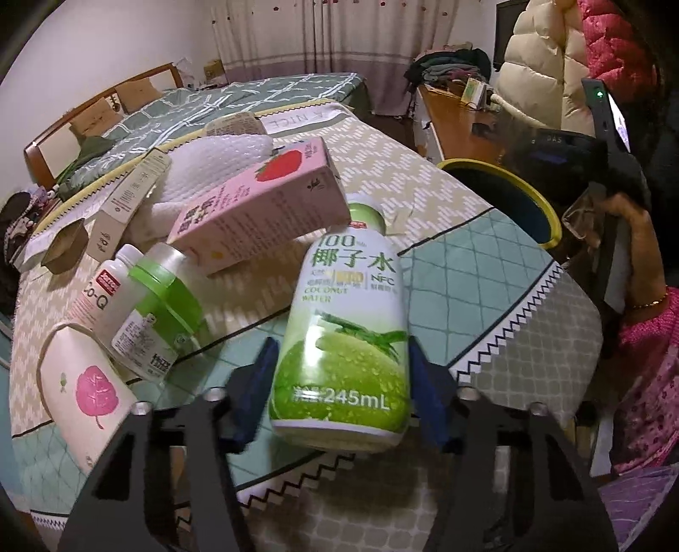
Where in the image can you see the bin?
[548, 212]
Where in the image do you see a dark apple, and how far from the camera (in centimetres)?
This image doesn't seem to have a dark apple in it.
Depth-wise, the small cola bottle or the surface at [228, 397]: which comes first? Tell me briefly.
I don't see a small cola bottle.
Give a pixel on the pink strawberry carton, and its distance along the optical axis in centimetres.
[263, 204], 13.7 cm
